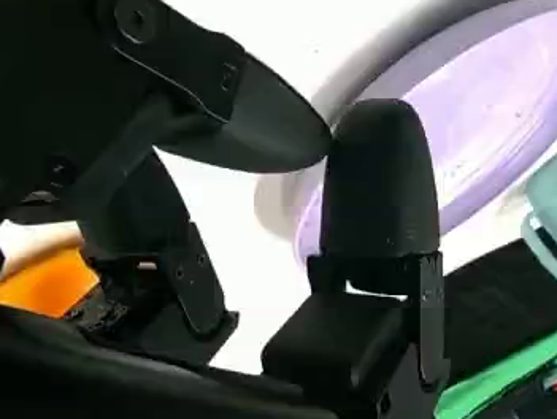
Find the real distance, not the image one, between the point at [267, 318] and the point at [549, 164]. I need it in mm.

262 millimeters.

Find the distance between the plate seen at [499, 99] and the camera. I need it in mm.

339 millimeters.

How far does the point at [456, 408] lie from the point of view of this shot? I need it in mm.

911 millimeters.

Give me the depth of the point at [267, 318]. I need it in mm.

433 millimeters.

